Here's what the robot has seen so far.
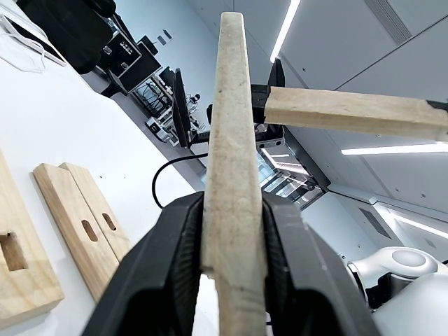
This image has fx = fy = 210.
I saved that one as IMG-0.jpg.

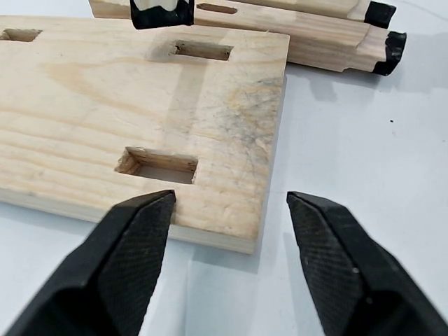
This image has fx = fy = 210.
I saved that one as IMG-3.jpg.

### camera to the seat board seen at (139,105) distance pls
12.3 cm

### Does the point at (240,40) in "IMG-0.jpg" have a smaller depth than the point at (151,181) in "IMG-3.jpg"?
No

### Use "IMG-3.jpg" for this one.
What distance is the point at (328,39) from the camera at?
16.0 cm

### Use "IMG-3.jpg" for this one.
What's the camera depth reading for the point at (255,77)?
13.2 cm

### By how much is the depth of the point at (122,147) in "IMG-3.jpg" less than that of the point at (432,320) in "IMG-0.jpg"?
9.5 cm

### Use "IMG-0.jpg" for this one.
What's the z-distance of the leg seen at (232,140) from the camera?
9.5 cm

